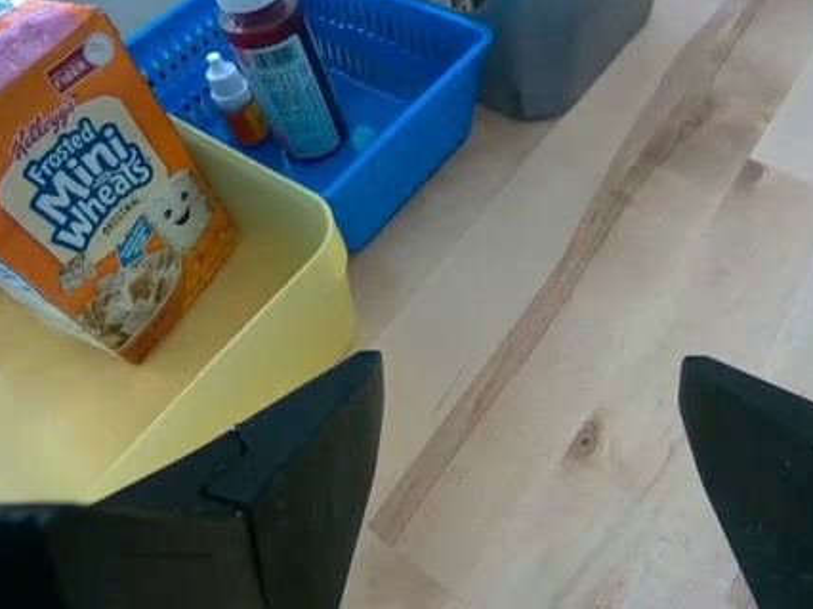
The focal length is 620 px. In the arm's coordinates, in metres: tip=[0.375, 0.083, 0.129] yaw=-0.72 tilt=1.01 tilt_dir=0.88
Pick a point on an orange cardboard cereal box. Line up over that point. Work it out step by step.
Orange cardboard cereal box: pixel (27, 161)
Where the gripper would land: (528, 549)
Error right in the picture: about -0.146 m
Error up in the picture: about 0.086 m
Picture right, in the arm's axes = (cos(yaw), sin(yaw)) = (cos(-0.72), sin(-0.72)) = (0.752, -0.659)
Picture up, in the arm's axes = (-sin(yaw), cos(yaw)) = (0.659, 0.752)
Move = error right * picture right + error up * picture up = -0.146 * (0.752, -0.659) + 0.086 * (0.659, 0.752) = (-0.053, 0.161) m
Goal = tip + move = (0.375, 0.083) + (-0.053, 0.161) = (0.322, 0.244) m
Length of the move = sqrt((-0.053)^2 + 0.161^2) = 0.169 m
Lined up before moving (within 0.02 m)? 0.169 >= 0.02, so no
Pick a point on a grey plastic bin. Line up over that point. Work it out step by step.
Grey plastic bin: pixel (567, 16)
Where the gripper would land: (528, 549)
Error right in the picture: about 0.026 m
Error up in the picture: about 0.196 m
Picture right, in the arm's axes = (cos(yaw), sin(yaw)) = (cos(-0.72), sin(-0.72)) = (0.752, -0.659)
Picture up, in the arm's axes = (-sin(yaw), cos(yaw)) = (0.659, 0.752)
Move = error right * picture right + error up * picture up = 0.026 * (0.752, -0.659) + 0.196 * (0.659, 0.752) = (0.149, 0.130) m
Goal = tip + move = (0.375, 0.083) + (0.149, 0.130) = (0.524, 0.213) m
Length of the move = sqrt(0.149^2 + 0.130^2) = 0.198 m
Lined up before moving (within 0.02 m)? 0.198 >= 0.02, so no
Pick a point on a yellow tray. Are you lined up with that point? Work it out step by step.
Yellow tray: pixel (54, 420)
Where the gripper would land: (528, 549)
Error right in the picture: about -0.187 m
Error up in the picture: about 0.051 m
Picture right, in the arm's axes = (cos(yaw), sin(yaw)) = (cos(-0.72), sin(-0.72)) = (0.752, -0.659)
Picture up, in the arm's axes = (-sin(yaw), cos(yaw)) = (0.659, 0.752)
Move = error right * picture right + error up * picture up = -0.187 * (0.752, -0.659) + 0.051 * (0.659, 0.752) = (-0.107, 0.162) m
Goal = tip + move = (0.375, 0.083) + (-0.107, 0.162) = (0.268, 0.245) m
Length of the move = sqrt((-0.107)^2 + 0.162^2) = 0.194 m
Lined up (within 0.02 m)? 0.194 >= 0.02, so no
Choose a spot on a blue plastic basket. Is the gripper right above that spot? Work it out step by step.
Blue plastic basket: pixel (401, 48)
Where the gripper would land: (528, 549)
Error right in the picture: about -0.050 m
Error up in the picture: about 0.214 m
Picture right, in the arm's axes = (cos(yaw), sin(yaw)) = (cos(-0.72), sin(-0.72)) = (0.752, -0.659)
Picture up, in the arm's axes = (-sin(yaw), cos(yaw)) = (0.659, 0.752)
Move = error right * picture right + error up * picture up = -0.050 * (0.752, -0.659) + 0.214 * (0.659, 0.752) = (0.103, 0.194) m
Goal = tip + move = (0.375, 0.083) + (0.103, 0.194) = (0.478, 0.277) m
Length of the move = sqrt(0.103^2 + 0.194^2) = 0.220 m
Lined up (within 0.02 m)? 0.220 >= 0.02, so no
